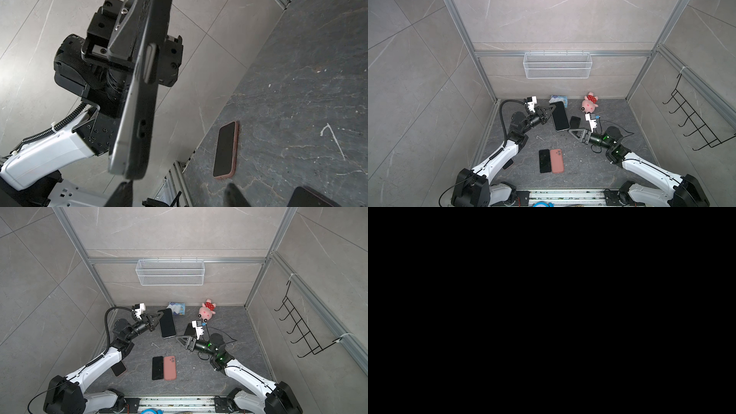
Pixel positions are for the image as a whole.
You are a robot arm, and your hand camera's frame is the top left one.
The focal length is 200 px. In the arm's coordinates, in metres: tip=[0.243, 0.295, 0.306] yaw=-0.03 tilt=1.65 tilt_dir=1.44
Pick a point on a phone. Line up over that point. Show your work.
Phone: at (147, 85)
Where the gripper would land: (175, 191)
Offset right in the picture ≈ 0.029 m (measured in the arm's xy plane; from this camera angle, the point appears left of the landing spot)
Offset up in the picture ≈ 0.011 m
Picture right, in the arm's axes = (cos(yaw), sin(yaw)) = (cos(-0.03), sin(-0.03)) = (1.000, -0.030)
Picture up, in the arm's axes = (-sin(yaw), cos(yaw)) = (0.030, 1.000)
Move = offset right * picture right + offset up * picture up = 0.029 * (1.000, -0.030) + 0.011 * (0.030, 1.000) = (0.029, 0.010) m
Goal = tip + move = (0.243, 0.295) + (0.029, 0.010) = (0.272, 0.305) m
Distance to move = sqrt(0.029^2 + 0.010^2) = 0.031 m
Lined up already (within 0.02 m)? 0.031 >= 0.02, so no
